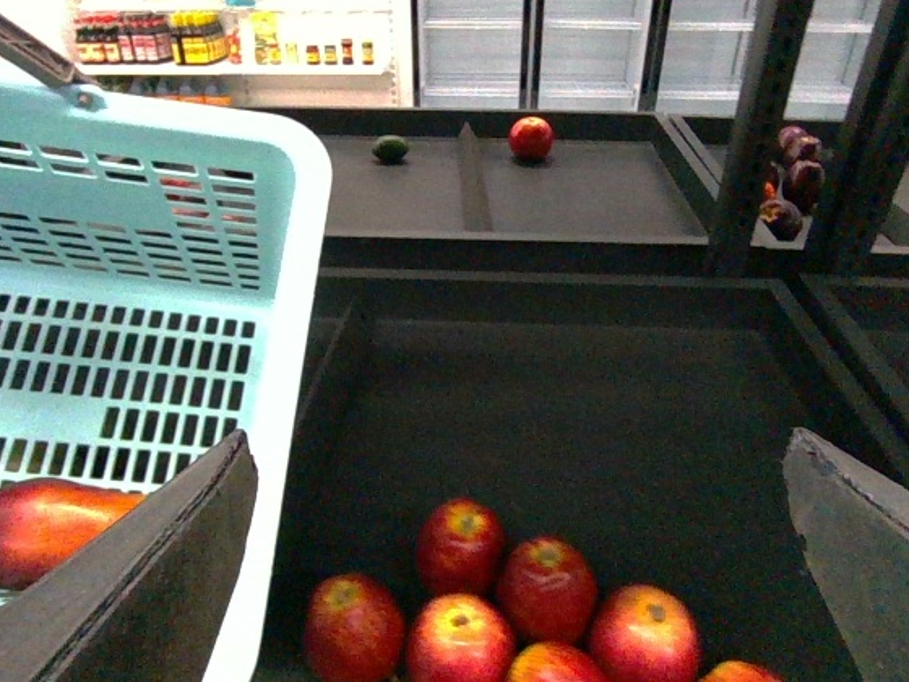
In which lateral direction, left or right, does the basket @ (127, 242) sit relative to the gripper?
left
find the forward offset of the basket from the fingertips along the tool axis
31.0 cm
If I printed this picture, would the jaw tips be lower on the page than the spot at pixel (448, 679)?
no
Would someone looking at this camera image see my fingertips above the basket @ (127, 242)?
no
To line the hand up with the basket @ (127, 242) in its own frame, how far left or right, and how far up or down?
22.2 cm to the left, 11.0 cm down
